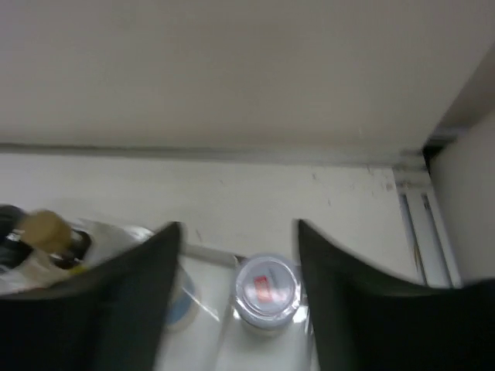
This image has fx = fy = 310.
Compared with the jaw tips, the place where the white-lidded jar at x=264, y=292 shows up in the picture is lower.
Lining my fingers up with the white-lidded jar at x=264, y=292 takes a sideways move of 1.8 centimeters to the right.
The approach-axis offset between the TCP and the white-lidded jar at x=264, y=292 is 1.3 centimeters.
